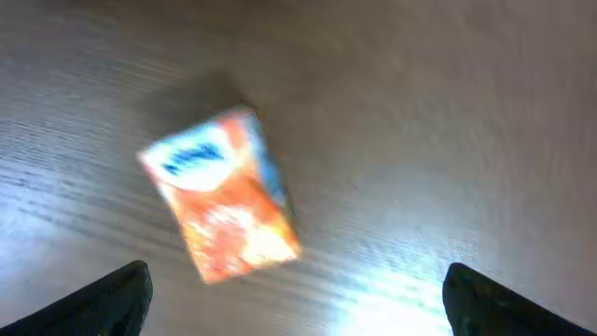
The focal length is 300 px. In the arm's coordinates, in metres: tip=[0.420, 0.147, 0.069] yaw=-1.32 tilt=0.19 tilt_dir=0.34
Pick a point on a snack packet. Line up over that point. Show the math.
Snack packet: at (212, 169)
Where the gripper would land: (298, 197)
Error right in the image ~ -0.038 m
Error up in the image ~ 0.023 m
Image right, in the arm's axes = (cos(yaw), sin(yaw)) = (cos(-1.32), sin(-1.32)) = (0.248, -0.969)
Image up, in the arm's axes = (-sin(yaw), cos(yaw)) = (0.969, 0.248)
Move = error right * image right + error up * image up = -0.038 * (0.248, -0.969) + 0.023 * (0.969, 0.248) = (0.013, 0.043) m
Goal = tip + move = (0.420, 0.147) + (0.013, 0.043) = (0.433, 0.190) m
Distance to move = sqrt(0.013**2 + 0.043**2) = 0.045 m
Lined up before the move (within 0.02 m)? 0.045 >= 0.02, so no
